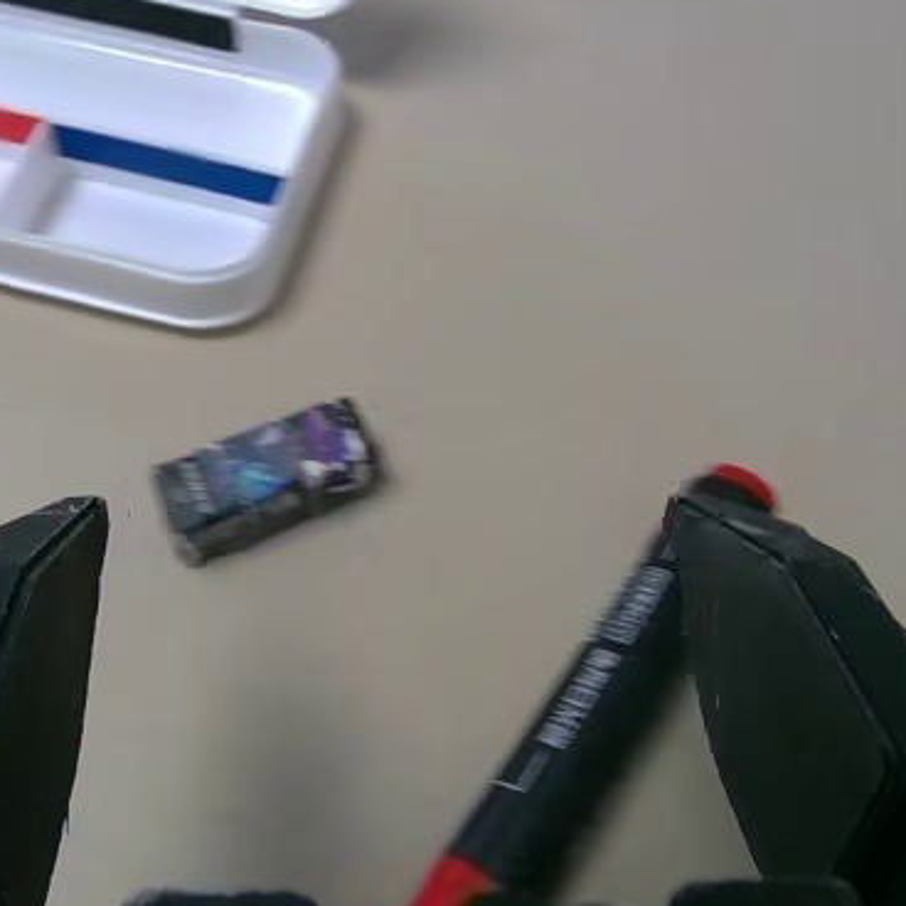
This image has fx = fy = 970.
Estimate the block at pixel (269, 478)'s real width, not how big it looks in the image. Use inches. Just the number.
0.8
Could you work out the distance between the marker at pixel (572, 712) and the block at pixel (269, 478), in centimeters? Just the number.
6.8
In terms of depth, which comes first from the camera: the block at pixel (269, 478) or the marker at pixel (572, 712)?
marker
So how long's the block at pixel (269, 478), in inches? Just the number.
1.7
